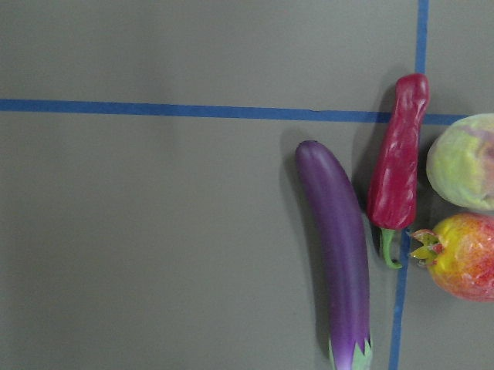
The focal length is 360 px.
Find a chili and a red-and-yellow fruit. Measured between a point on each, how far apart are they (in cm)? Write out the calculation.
Chili: at (397, 169), depth ≈ 30.3 cm
Red-and-yellow fruit: at (464, 253), depth ≈ 29.2 cm
Gap across the image ≈ 8.6 cm
Depth gap = 30.3 - 29.2 = 1.1 cm
Straight-line distance = √(gap across the image² + depth gap²) = √(8.6² + 1.1²) = 8.7 cm
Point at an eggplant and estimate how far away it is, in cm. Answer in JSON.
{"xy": [340, 247], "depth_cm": 30.6}
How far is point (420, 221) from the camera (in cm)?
35.0
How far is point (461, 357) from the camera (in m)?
0.371
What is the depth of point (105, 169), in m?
0.313
